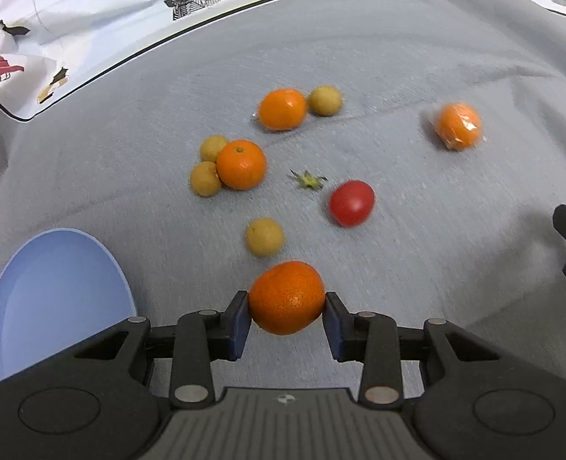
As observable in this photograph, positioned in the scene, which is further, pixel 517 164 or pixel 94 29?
pixel 94 29

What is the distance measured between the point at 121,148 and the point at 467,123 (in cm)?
30.9

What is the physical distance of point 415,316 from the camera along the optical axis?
0.195 meters

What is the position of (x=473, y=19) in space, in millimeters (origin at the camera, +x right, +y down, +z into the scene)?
(226, -248, 273)

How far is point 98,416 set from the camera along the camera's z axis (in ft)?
0.157

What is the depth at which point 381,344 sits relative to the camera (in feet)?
0.271

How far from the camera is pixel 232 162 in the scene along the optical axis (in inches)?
9.10

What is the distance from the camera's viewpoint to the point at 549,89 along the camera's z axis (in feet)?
0.757

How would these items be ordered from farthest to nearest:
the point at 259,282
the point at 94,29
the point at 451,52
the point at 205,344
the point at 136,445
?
1. the point at 94,29
2. the point at 451,52
3. the point at 259,282
4. the point at 205,344
5. the point at 136,445

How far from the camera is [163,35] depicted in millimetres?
331

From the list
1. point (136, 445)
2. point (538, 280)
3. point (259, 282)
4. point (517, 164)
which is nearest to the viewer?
point (136, 445)

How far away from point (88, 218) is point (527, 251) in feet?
1.222

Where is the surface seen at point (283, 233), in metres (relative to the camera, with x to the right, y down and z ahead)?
(0.000, 0.002, 0.219)

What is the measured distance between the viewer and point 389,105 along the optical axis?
0.255 meters

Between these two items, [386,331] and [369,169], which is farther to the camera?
[369,169]

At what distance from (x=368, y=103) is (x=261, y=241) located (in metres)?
0.153

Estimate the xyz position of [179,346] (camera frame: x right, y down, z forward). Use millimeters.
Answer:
(-28, 31, 80)

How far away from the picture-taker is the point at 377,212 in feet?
0.738

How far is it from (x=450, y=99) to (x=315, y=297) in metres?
0.232

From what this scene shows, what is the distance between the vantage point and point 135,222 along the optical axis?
25.4cm

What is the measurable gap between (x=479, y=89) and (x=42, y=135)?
0.503 meters

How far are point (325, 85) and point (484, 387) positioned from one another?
10.66 inches

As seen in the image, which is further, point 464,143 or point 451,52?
point 451,52
